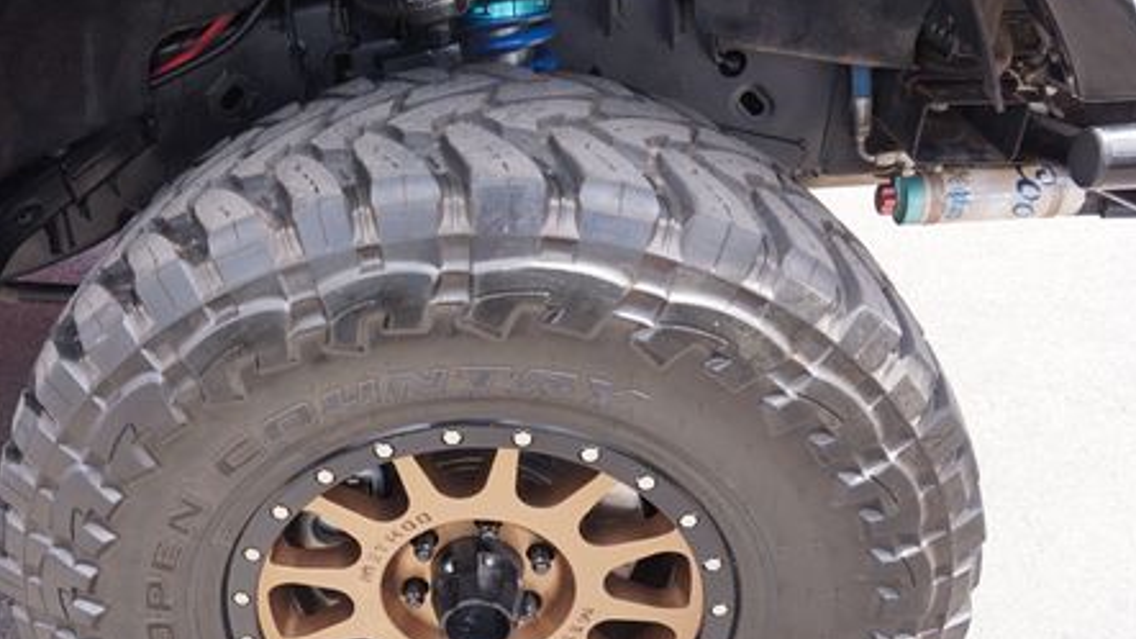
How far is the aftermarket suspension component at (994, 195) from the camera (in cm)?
131.0
